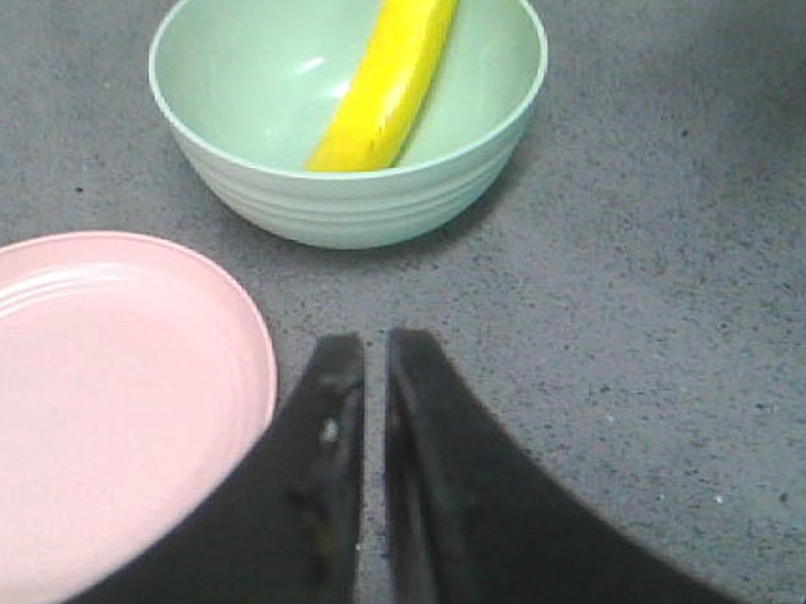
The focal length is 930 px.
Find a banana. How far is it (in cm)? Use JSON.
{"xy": [380, 104], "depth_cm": 47.4}
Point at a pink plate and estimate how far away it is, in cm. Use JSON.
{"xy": [57, 397], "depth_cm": 41.9}
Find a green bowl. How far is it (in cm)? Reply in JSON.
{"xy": [253, 55], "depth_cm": 52.8}
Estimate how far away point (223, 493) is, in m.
0.075
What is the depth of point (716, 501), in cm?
38.3
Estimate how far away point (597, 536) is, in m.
0.068
